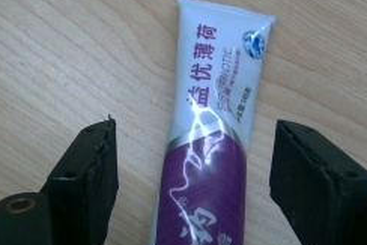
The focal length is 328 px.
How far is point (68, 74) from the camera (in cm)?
15.0
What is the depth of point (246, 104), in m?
0.137
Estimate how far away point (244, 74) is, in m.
0.135
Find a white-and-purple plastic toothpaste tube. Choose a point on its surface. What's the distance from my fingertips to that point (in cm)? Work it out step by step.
Where the fingertips would meet: at (193, 142), depth ≈ 11.2 cm
White-and-purple plastic toothpaste tube: at (208, 169), depth ≈ 11.7 cm
Ahead = object depth − fingertip depth = 11.7 − 11.2 = 0.5 cm
Right of the fingertips ≈ 0.6 cm
Down from the fingertips ≈ 1.0 cm
Straight-line distance = √(ahead² + right² + down²) = √(0.5² + 0.6² + 1.0²) = 1.3 cm
